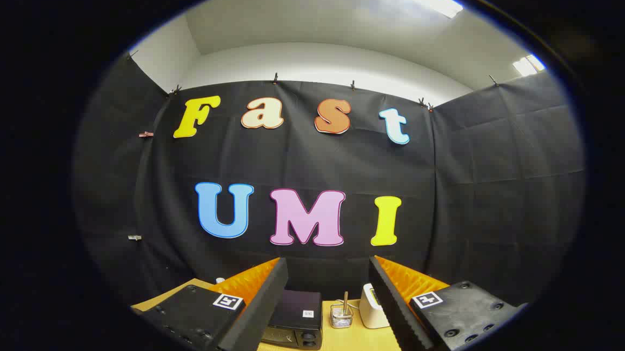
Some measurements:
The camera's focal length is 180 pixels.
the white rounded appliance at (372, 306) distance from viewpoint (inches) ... 15
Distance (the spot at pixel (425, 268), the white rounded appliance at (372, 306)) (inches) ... 27
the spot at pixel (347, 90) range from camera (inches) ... 40
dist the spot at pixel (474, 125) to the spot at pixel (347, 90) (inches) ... 35
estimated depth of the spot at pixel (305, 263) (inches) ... 29
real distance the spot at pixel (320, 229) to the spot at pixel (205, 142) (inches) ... 32
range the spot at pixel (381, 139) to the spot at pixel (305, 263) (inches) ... 34
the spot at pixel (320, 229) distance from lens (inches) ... 31
